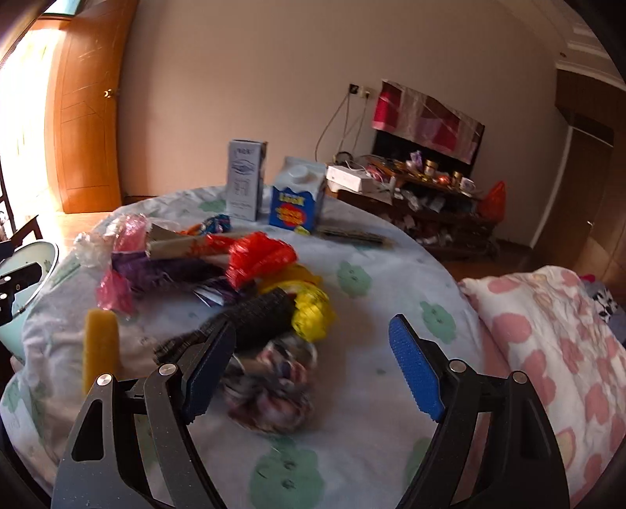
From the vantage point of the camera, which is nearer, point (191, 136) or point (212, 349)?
point (212, 349)

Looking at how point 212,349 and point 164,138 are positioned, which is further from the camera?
point 164,138

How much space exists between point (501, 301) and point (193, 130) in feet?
6.32

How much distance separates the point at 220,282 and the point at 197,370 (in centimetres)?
17.6

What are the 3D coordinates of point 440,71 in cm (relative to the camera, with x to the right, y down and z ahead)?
(103.0, -146.6, 126.7)

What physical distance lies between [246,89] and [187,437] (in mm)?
1804

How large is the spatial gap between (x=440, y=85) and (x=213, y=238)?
2065 mm

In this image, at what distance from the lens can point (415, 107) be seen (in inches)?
52.35

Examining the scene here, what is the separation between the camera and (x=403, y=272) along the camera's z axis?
1.077 ft

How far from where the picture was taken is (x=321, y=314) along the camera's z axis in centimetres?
18.6

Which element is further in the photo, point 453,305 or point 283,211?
point 283,211

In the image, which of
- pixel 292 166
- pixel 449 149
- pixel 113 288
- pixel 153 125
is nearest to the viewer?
pixel 113 288

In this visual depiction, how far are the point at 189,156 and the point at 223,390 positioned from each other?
72.16 inches

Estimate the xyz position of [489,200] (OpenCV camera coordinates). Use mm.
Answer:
(1444, -457, 1513)

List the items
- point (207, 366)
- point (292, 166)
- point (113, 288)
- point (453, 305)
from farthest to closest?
1. point (292, 166)
2. point (453, 305)
3. point (113, 288)
4. point (207, 366)

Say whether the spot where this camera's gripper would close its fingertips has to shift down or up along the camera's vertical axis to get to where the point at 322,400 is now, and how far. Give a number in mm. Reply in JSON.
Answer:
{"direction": "down", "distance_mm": 75}

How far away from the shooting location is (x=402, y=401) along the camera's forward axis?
0.17 m

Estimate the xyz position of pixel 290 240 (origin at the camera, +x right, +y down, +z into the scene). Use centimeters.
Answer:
(-2.9, -2.5, 36.3)

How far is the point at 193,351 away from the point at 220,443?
0.329ft

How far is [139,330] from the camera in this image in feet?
0.60

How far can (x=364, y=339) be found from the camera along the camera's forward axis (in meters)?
0.23

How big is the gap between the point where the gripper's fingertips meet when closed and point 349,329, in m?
0.12

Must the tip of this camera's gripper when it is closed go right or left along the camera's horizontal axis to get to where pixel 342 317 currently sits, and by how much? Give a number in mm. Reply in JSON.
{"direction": "right", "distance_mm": 33}

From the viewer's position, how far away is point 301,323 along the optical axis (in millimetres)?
188

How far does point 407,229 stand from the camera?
5.268ft

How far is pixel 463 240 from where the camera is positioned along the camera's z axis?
1691mm

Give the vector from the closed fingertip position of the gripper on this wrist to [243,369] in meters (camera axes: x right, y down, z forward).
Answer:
(-0.046, 0.039, 0.017)
